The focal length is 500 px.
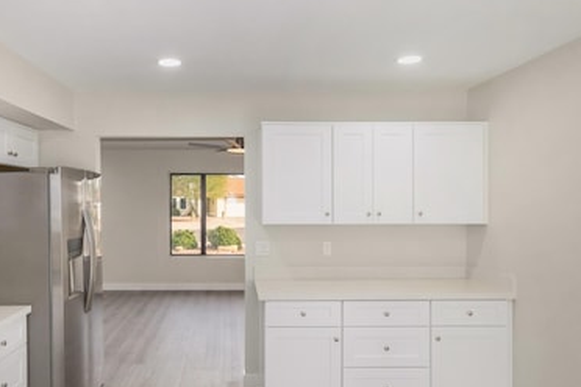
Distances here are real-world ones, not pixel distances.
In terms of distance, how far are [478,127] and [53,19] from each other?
3101 millimetres

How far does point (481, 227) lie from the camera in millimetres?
4161

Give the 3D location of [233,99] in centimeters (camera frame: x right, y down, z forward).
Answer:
(-49, -80, 421)

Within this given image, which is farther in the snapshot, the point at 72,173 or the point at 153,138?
the point at 153,138

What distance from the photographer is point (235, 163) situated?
8679 mm

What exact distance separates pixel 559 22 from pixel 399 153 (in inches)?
57.0

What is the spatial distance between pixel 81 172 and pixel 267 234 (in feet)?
5.19

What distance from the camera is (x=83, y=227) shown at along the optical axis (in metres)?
3.41

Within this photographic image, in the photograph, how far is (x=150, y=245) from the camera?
8483 millimetres

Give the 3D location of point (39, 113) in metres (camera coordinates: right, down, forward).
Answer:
(-1.72, -0.55, 3.27)

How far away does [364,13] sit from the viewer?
2506 mm

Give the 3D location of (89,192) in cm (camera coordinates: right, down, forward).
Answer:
(-149, -1, 358)

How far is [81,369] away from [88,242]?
0.89 metres

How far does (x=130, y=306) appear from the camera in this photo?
7279mm

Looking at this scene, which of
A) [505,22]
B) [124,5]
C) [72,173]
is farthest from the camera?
[72,173]

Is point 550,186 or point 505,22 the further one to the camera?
point 550,186

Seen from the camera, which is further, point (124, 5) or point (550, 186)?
point (550, 186)

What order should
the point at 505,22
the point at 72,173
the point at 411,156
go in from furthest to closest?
the point at 411,156, the point at 72,173, the point at 505,22

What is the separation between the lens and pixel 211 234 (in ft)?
28.9

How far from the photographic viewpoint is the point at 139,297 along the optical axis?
7.95 m

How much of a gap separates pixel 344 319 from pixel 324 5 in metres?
2.16

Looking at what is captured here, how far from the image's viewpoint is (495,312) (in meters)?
3.72

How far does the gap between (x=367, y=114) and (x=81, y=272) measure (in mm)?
2601
